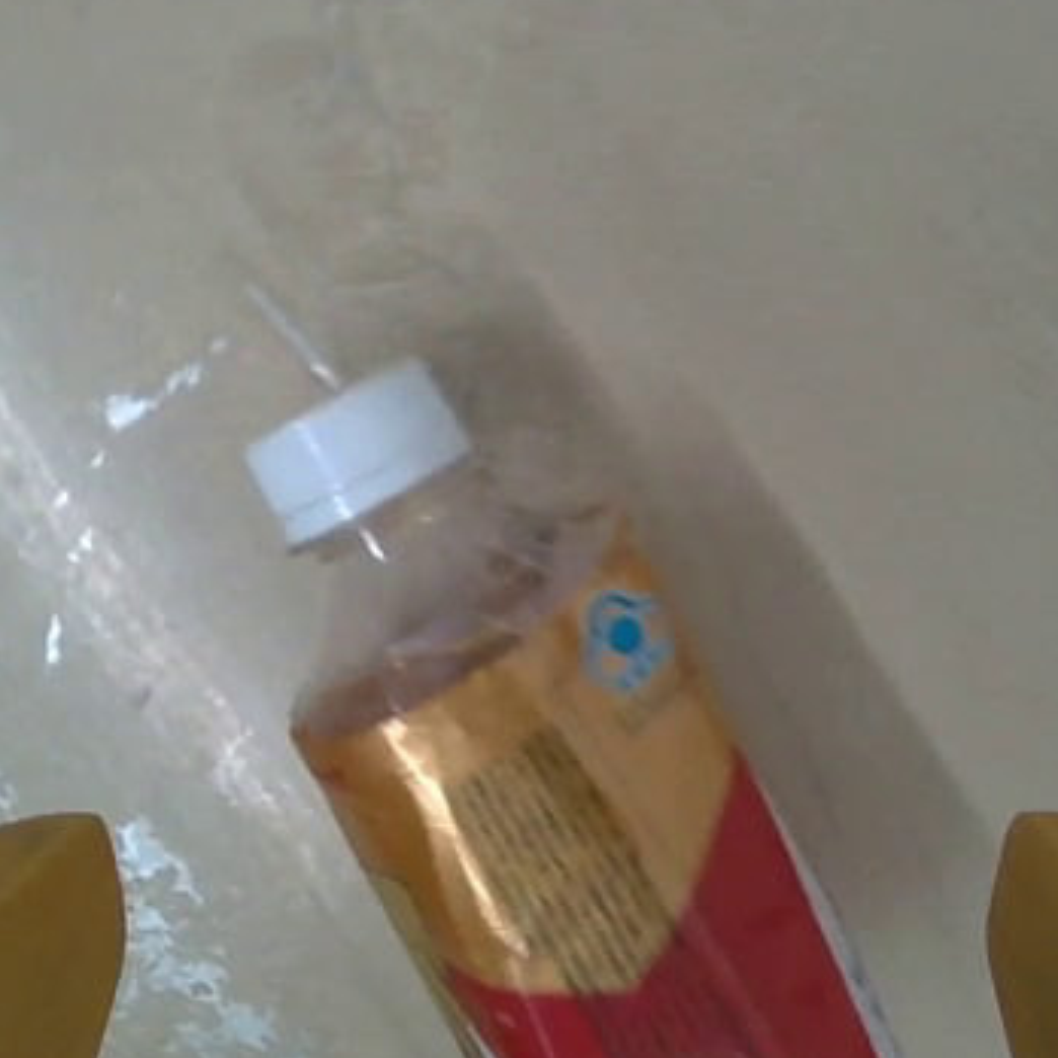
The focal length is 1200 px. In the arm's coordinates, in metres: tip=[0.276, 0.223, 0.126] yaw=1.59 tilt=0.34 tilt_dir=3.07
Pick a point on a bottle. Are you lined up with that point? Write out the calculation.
Bottle: at (509, 731)
Where the gripper would land: (541, 620)
Error right in the picture ≈ -0.004 m
Error up in the picture ≈ -0.013 m
Picture right, in the arm's axes = (cos(yaw), sin(yaw)) = (cos(1.59), sin(1.59)) = (-0.019, 1.000)
Picture up, in the arm's axes = (-sin(yaw), cos(yaw)) = (-1.000, -0.019)
Move = error right × picture right + error up × picture up = -0.004 × (-0.019, 1.000) + (-0.013) × (-1.000, -0.019) = (0.013, -0.004) m
Goal = tip + move = (0.276, 0.223) + (0.013, -0.004) = (0.289, 0.219) m
Distance to move = √(0.013² + (-0.004)²) = 0.014 m
Lined up (within 0.02 m)? 0.014 < 0.02, so yes
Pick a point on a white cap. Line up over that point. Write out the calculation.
White cap: at (375, 442)
Where the gripper would land: (541, 620)
Error right in the picture ≈ -0.024 m
Error up in the picture ≈ 0.023 m
Picture right, in the arm's axes = (cos(yaw), sin(yaw)) = (cos(1.59), sin(1.59)) = (-0.019, 1.000)
Picture up, in the arm's axes = (-sin(yaw), cos(yaw)) = (-1.000, -0.019)
Move = error right × picture right + error up × picture up = -0.024 × (-0.019, 1.000) + 0.023 × (-1.000, -0.019) = (-0.023, -0.024) m
Goal = tip + move = (0.276, 0.223) + (-0.023, -0.024) = (0.253, 0.199) m
Distance to move = √((-0.023)² + (-0.024)²) = 0.033 m
Lined up before moving (within 0.02 m)? 0.033 ≥ 0.02, so no
